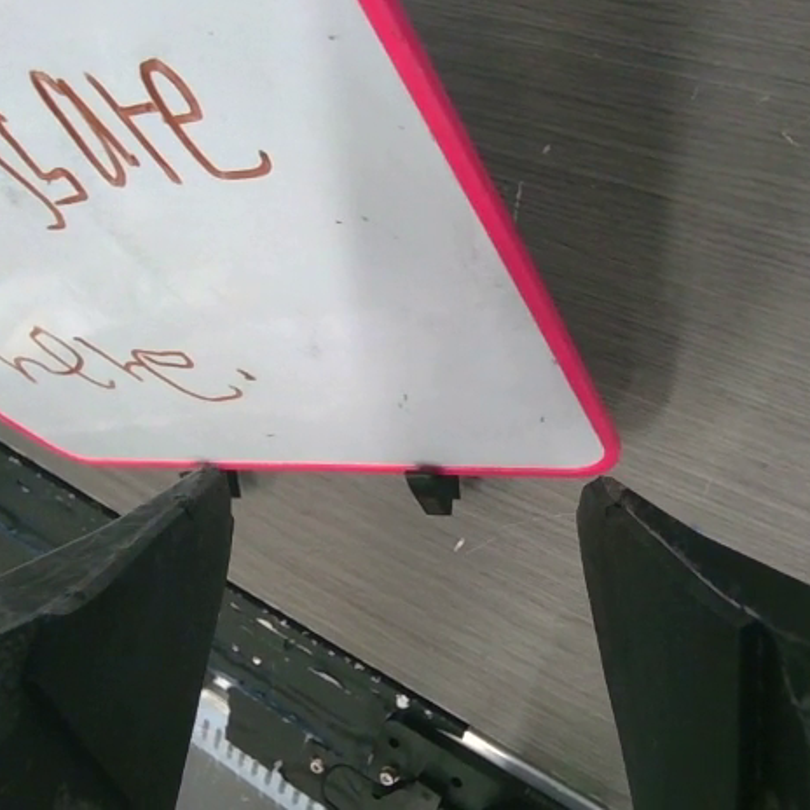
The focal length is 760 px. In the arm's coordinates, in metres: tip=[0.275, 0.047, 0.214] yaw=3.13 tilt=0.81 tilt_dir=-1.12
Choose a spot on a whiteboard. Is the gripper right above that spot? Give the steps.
Whiteboard: pixel (116, 182)
Going straight down, the gripper lands at: (563, 396)
Gap right in the image ≈ -0.112 m
Gap up in the image ≈ 0.069 m
Image right, in the arm's axes = (cos(yaw), sin(yaw)) = (cos(3.13), sin(3.13)) = (-1.000, 0.012)
Image up, in the arm's axes = (-sin(yaw), cos(yaw)) = (-0.012, -1.000)
Move = gap right × image right + gap up × image up = -0.112 × (-1.000, 0.012) + 0.069 × (-0.012, -1.000) = (0.111, -0.070) m
New position = tip + move = (0.275, 0.047) + (0.111, -0.070) = (0.386, -0.023) m
Distance to move = √(0.111² + (-0.070)²) = 0.131 m
Lined up (within 0.02 m)? 0.131 ≥ 0.02, so no
